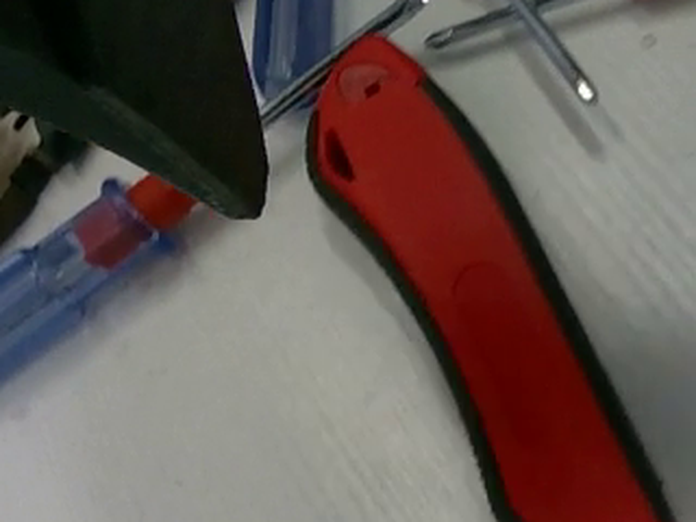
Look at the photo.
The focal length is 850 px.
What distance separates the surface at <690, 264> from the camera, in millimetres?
180 mm
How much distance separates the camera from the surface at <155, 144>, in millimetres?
110 mm
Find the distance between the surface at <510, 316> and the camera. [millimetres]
172 mm
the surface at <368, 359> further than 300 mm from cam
nope
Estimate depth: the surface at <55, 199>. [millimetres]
252 mm
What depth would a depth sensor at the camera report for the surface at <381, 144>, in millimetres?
198 mm
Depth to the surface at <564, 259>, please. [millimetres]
191 mm
